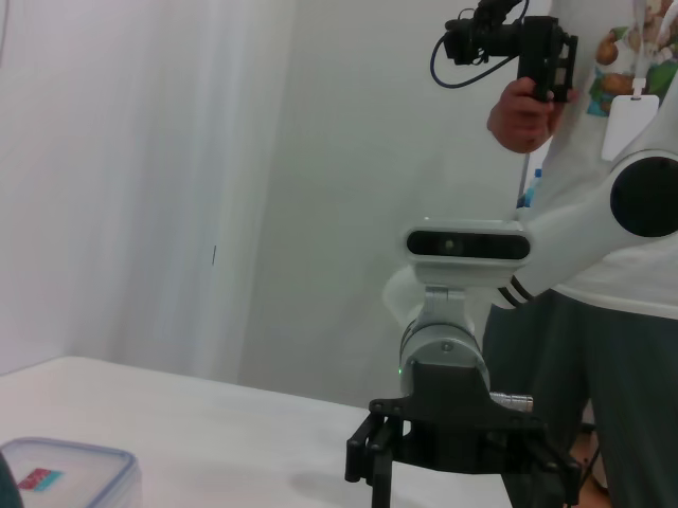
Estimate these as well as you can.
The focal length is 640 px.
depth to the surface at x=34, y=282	75.7 centimeters
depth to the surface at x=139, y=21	88.1 centimeters
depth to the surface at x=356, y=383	171.7 centimeters
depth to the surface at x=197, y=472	57.9 centimeters
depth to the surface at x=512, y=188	170.8 centimeters
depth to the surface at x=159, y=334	114.6 centimeters
